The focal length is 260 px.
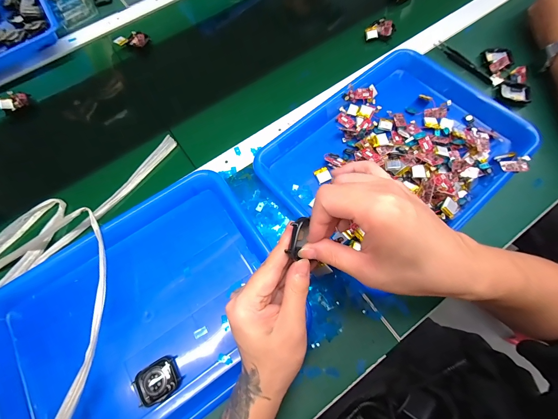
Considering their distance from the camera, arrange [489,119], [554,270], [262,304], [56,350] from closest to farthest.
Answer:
[262,304], [554,270], [56,350], [489,119]

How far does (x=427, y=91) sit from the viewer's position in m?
0.422

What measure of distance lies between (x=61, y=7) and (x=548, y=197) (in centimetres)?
93.9

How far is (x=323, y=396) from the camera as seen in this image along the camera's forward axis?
0.281 m

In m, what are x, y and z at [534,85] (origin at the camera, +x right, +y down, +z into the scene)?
(0.394, -0.192, 0.397)

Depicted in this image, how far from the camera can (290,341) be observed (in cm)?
20.2

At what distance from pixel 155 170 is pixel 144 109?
74.3 centimetres

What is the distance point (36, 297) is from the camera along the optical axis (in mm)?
332

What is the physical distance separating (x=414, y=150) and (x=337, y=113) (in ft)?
0.417

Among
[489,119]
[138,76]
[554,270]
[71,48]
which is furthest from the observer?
[138,76]

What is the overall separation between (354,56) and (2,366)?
0.672m

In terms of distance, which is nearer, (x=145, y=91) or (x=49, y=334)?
(x=49, y=334)

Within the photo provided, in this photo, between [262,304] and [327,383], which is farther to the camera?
[327,383]

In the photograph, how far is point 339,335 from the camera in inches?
11.84

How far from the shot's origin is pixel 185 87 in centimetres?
97.0

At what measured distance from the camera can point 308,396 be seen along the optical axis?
28.0 centimetres

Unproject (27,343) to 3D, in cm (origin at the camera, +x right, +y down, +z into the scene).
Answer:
(-30.6, 16.3, 31.3)

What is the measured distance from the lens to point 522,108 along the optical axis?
0.397m

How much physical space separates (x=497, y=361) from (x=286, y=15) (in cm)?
134.4

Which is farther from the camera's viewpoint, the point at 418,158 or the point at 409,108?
the point at 409,108

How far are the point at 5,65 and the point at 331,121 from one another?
59.7 cm

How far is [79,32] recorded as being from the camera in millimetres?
511

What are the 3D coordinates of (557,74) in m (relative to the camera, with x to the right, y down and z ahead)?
(0.417, -0.202, 0.386)
